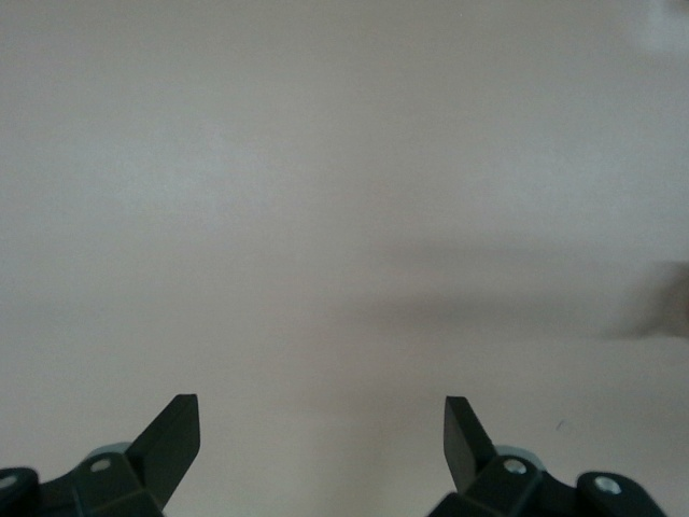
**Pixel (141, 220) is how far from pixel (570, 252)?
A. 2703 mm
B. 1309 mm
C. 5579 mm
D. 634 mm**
D. 634 mm

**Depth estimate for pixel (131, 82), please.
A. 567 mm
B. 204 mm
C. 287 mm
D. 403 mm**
A. 567 mm

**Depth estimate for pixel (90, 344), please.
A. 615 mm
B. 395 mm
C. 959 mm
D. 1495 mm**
A. 615 mm

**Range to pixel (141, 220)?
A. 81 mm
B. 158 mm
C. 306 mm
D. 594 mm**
D. 594 mm

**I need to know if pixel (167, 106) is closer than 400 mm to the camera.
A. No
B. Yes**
A. No

